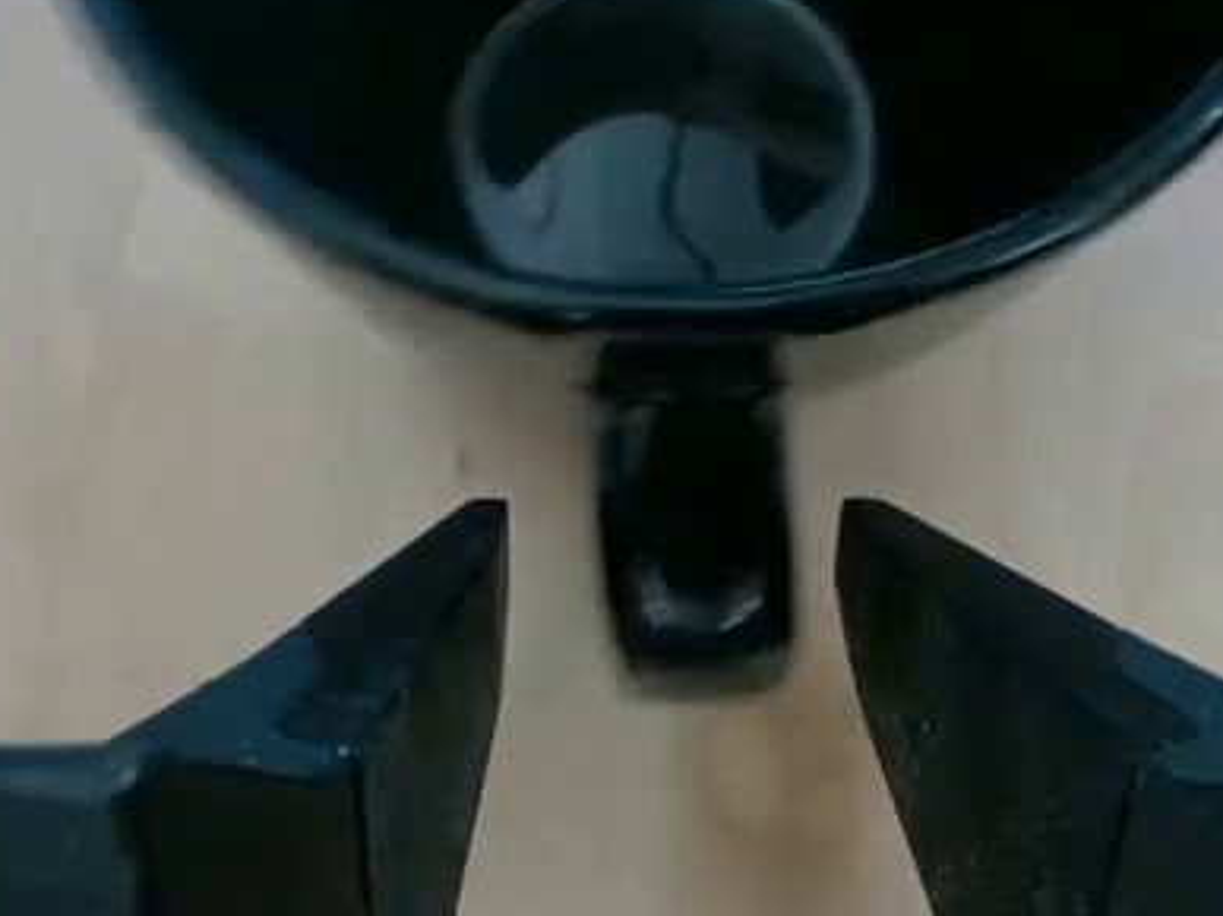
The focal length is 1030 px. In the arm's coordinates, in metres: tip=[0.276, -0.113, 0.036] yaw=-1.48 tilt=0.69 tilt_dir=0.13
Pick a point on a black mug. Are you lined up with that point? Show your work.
Black mug: at (687, 61)
Going straight down, the gripper lands at: (653, 589)
Offset right in the image: about 0.007 m
Offset up in the image: about 0.083 m
Image right, in the arm's axes = (cos(yaw), sin(yaw)) = (cos(-1.48), sin(-1.48)) = (0.091, -0.996)
Image up, in the arm's axes = (-sin(yaw), cos(yaw)) = (0.996, 0.091)
Move = offset right * image right + offset up * image up = 0.007 * (0.091, -0.996) + 0.083 * (0.996, 0.091) = (0.083, 0.001) m
Target = tip + move = (0.276, -0.113) + (0.083, 0.001) = (0.359, -0.112) m
Distance to move = sqrt(0.083^2 + 0.001^2) = 0.083 m
Lined up (within 0.02 m)? 0.083 >= 0.02, so no
